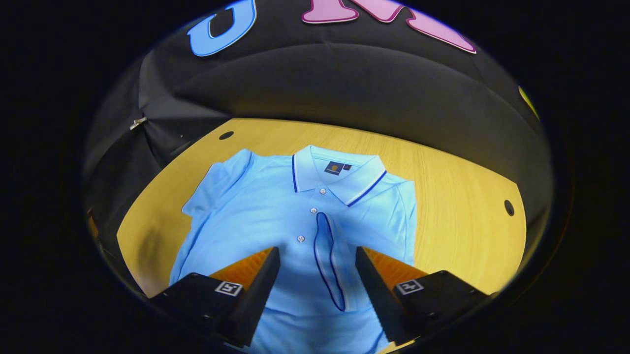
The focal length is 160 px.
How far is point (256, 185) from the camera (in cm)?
27.2
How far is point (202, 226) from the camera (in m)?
0.205
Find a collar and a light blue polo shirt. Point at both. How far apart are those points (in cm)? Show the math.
Collar: pixel (351, 187), depth ≈ 25.0 cm
Light blue polo shirt: pixel (316, 203), depth ≈ 23.7 cm
Difference across the image ≈ 6.2 cm
Depth difference = 25.0 - 23.7 = 1.3 cm
Straight-line distance = sqrt(difference across the image^2 + depth difference^2) = sqrt(6.2^2 + 1.3^2) = 6.3 cm
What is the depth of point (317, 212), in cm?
22.5
